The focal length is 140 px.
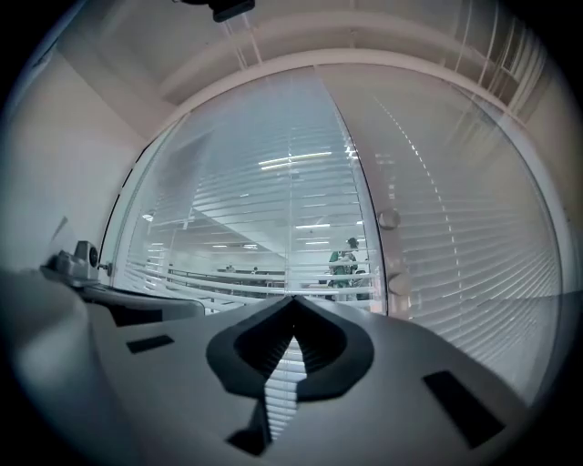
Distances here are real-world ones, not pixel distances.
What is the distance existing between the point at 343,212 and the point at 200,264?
0.347m

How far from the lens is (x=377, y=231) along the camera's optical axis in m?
0.207

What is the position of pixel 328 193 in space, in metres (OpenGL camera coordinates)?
(0.074, 0.079, -0.274)

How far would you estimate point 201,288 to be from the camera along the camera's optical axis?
0.905 feet

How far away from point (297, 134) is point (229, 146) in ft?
0.826

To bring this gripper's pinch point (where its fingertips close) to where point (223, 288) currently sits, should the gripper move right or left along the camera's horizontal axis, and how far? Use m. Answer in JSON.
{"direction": "left", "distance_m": 0.137}

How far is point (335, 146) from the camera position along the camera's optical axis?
307 millimetres

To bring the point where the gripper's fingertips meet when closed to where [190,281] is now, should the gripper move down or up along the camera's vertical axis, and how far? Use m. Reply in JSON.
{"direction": "down", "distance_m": 0.070}

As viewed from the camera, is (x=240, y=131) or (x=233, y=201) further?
(x=240, y=131)

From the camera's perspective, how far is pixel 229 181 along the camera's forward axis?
14.06 inches

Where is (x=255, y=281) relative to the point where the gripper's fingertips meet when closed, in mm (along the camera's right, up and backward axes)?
(-64, -43, -143)

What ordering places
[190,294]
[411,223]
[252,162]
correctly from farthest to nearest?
[252,162], [190,294], [411,223]

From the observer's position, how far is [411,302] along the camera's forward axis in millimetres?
157

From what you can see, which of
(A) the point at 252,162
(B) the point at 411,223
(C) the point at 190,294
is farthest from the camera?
(A) the point at 252,162

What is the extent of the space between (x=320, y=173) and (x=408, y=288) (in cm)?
27.6

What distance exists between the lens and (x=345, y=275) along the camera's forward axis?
21.3cm

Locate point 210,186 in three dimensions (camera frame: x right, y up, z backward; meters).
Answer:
(-0.249, 0.138, -0.373)

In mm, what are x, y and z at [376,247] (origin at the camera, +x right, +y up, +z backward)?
(137, -26, -204)

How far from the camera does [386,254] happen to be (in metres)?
0.185

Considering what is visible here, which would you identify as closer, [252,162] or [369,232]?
[369,232]

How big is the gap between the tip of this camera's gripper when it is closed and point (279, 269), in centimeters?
14.5

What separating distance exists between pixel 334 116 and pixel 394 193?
314 millimetres

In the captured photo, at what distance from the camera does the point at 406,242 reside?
195mm

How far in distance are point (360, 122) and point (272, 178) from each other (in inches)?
11.60

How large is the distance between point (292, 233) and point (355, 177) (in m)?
0.177

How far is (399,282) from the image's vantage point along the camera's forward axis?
16.5 centimetres

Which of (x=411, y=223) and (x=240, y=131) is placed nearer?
(x=411, y=223)
